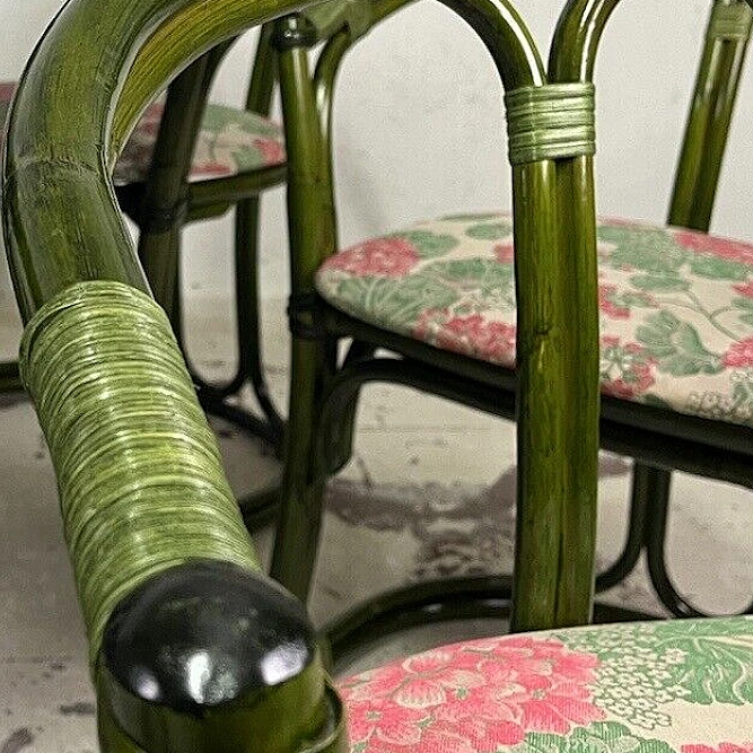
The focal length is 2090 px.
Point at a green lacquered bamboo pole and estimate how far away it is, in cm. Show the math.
Location: (303, 318)
Edges: (303, 600), (306, 33)
Apparent size = √((306 - 303)² + (600 - 33)²) = 567 px
Physical size ≈ 47.5 cm
Distance from the camera = focal length × physical size / apparent size = 2090 × 47.5 / 567 = 175.1 cm
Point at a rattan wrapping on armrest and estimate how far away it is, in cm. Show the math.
Location: (128, 444)
Edges: (85, 286), (158, 570)
Apparent size = √((158 - 85)² + (570 - 286)²) = 293 px
Physical size ≈ 11.5 cm
Distance from the camera = focal length × physical size / apparent size = 2090 × 11.5 / 293 = 82.0 cm
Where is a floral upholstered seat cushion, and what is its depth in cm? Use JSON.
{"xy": [646, 313], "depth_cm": 164.8}
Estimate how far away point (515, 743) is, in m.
1.097
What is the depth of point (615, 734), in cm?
110.2
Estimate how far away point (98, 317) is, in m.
0.849
